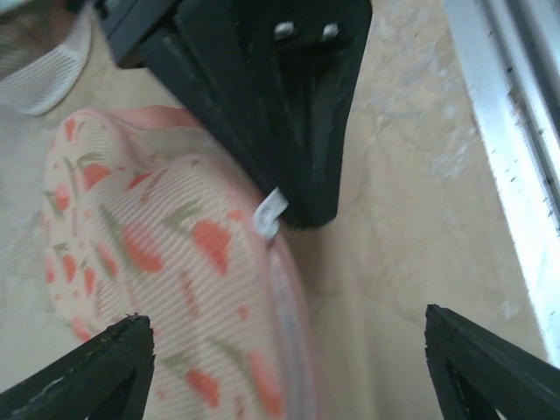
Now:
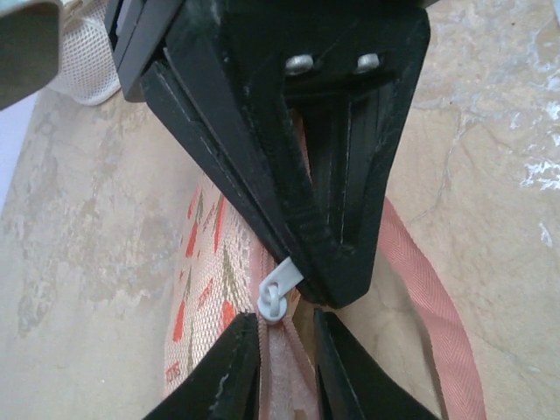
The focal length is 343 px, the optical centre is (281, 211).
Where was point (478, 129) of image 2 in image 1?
[390, 128]
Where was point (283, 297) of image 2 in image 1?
moved
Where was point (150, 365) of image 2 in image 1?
hidden
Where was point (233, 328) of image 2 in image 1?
on the gripper
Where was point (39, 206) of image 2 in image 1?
out of view
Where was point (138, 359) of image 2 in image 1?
hidden
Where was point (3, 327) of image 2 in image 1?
out of view
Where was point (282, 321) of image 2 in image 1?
moved
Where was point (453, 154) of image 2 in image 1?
[371, 151]
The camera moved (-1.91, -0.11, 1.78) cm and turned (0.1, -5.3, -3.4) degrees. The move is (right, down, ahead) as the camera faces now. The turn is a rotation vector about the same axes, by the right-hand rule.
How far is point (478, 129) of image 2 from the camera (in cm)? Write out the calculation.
Match in image 1: (390, 128)
Lens distortion: small
With the camera's turn undone = (390, 128) rotated by (-0.1, 5.3, 3.4) degrees = (431, 134)
Parallax in x = 431 - 478 = -47 px
Pixels from centre = 431 - 281 = 150 px
Depth = (focal length × move right - pixels from centre × move ahead) / parallax = (343 × (-1.91) - 150 × 1.78) / (-47) = (-655.13 - 267) / (-47) = -922.13 / (-47) = 19.6 cm
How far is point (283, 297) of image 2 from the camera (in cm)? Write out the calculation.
Match in image 1: it moved, so can't triangulate
Estimated depth ≈ 9.0 cm
